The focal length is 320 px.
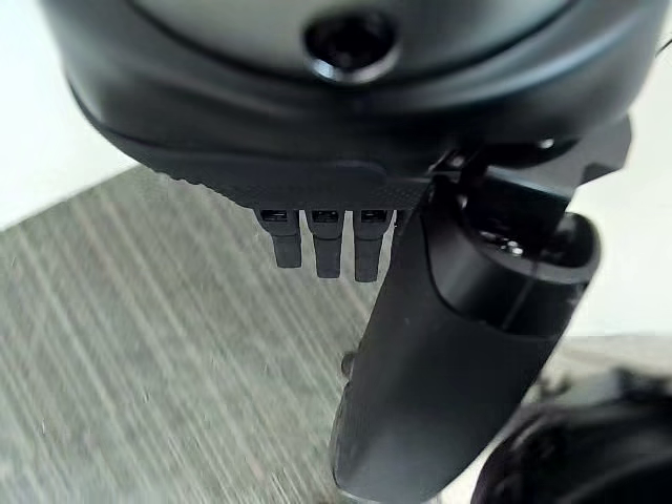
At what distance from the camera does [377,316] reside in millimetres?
80

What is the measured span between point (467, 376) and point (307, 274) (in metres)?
0.549

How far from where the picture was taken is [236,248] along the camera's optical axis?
597mm

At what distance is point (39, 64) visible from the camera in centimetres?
36.6

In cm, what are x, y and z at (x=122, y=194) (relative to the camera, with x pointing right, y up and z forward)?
(-42.1, 12.6, 58.6)

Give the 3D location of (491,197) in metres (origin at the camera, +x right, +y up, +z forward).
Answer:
(0.025, 0.012, 0.057)

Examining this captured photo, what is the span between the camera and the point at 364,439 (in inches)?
3.61

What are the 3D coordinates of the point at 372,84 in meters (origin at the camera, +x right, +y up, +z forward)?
(0.003, 0.026, 0.046)

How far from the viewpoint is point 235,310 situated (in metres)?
0.580

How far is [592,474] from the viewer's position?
0.459ft

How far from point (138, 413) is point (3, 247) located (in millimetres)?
376

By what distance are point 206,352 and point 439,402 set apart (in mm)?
575

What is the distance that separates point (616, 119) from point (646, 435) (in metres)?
0.173

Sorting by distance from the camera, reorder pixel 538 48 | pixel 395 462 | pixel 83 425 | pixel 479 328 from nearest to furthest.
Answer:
pixel 538 48 → pixel 479 328 → pixel 395 462 → pixel 83 425

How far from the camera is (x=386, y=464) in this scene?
9.1 cm

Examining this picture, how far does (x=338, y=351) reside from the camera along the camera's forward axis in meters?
0.592

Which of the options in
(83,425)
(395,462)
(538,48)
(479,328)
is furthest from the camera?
(83,425)

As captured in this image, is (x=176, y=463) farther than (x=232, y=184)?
Yes

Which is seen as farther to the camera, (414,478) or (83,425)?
(83,425)

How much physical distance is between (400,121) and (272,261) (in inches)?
22.60

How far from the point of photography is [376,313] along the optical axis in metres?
0.081

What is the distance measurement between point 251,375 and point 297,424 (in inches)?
4.73

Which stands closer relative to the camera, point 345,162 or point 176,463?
point 345,162
